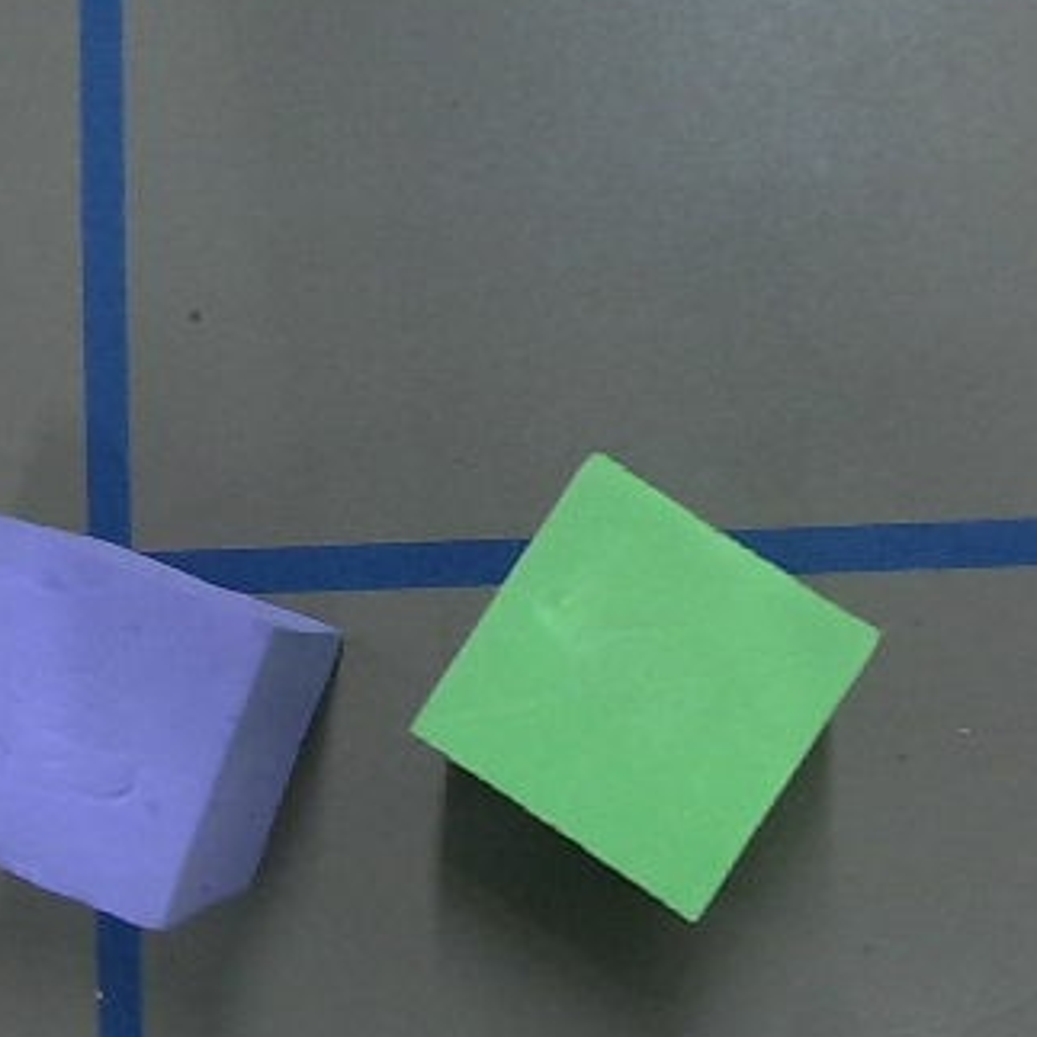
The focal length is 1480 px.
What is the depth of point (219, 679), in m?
0.267
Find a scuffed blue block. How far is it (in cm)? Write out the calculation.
Position in the image: (113, 711)
Endpoints: (44, 885), (164, 567)
Apparent size = √((164 − 44)² + (885 − 567)²) = 340 px
Physical size ≈ 6.2 cm
Depth = focal length × physical size ÷ apparent size = 1480 × 6.2 ÷ 340 = 27.0 cm
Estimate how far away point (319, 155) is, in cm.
32.6
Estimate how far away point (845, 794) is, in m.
0.313
